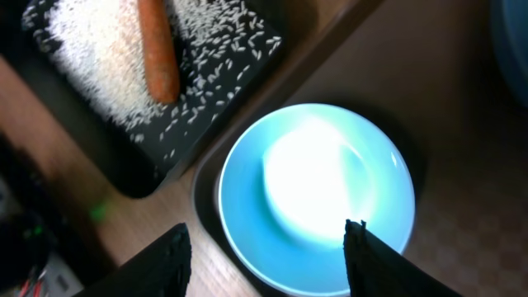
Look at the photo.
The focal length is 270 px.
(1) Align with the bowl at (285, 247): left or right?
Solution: The answer is right.
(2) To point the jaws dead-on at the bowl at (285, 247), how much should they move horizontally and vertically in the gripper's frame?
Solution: To center the bowl at (285, 247) on the tool axis, the gripper moves 0.017 m to the right and 0.081 m down.
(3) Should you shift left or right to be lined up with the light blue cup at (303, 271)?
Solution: right
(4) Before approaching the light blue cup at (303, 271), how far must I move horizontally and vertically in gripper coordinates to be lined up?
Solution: The gripper should go 0.028 m to the right and 0.082 m down.
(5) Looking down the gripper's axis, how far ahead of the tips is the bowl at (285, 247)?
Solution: Close to 0.079 m.
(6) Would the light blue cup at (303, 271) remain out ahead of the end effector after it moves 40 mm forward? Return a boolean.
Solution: true
